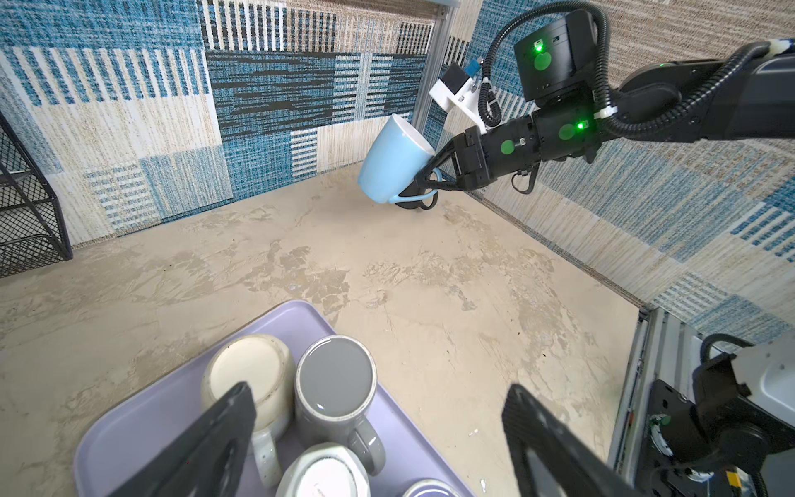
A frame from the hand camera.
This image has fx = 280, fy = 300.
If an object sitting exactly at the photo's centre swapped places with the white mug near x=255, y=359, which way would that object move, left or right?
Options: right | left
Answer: left
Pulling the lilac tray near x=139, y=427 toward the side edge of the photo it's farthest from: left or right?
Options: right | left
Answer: right
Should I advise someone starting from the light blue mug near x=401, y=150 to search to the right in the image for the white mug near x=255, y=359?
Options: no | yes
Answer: no
